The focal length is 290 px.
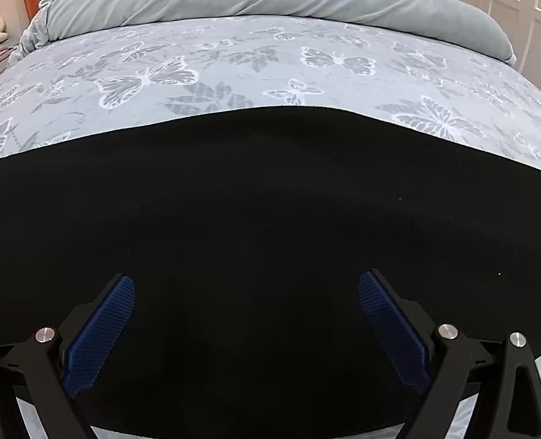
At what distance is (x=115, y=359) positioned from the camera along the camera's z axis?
0.382 ft

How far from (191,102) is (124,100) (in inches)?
3.62

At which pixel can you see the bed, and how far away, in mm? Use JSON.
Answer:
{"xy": [228, 75], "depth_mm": 336}

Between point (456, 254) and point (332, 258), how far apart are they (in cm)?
8.6

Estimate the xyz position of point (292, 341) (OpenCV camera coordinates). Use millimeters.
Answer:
(11, 59, 129)

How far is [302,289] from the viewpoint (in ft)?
0.47

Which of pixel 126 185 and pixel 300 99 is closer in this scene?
pixel 126 185

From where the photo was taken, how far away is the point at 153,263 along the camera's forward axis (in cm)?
14.7

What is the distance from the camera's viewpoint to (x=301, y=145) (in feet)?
0.67

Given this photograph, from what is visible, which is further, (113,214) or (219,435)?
(113,214)

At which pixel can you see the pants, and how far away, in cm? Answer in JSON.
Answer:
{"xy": [246, 214], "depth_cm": 16.8}

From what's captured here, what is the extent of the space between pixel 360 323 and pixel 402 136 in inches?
6.11

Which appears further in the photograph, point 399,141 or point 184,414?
point 399,141

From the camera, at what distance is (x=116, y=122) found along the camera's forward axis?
25.9 centimetres

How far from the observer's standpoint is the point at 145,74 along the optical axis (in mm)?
347

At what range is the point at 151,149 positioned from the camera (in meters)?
0.20

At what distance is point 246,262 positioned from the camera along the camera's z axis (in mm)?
151

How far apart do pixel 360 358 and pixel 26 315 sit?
0.18 metres

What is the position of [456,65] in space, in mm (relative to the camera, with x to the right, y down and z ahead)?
(436, -332, 483)
